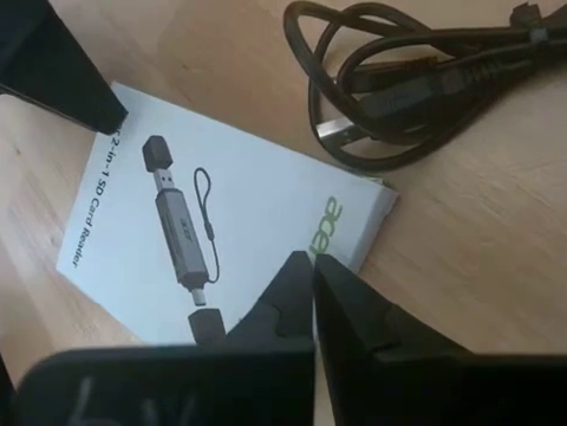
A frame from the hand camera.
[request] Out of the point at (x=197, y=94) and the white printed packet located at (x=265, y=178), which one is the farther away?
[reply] the point at (x=197, y=94)
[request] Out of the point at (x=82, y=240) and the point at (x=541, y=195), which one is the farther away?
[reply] the point at (x=82, y=240)
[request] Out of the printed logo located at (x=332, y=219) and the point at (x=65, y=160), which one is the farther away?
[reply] the point at (x=65, y=160)
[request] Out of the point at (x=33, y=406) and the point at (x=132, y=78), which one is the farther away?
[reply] the point at (x=132, y=78)
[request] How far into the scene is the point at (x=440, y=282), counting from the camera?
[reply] roughly 107mm
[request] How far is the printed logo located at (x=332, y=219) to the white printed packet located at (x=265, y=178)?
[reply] roughly 27mm
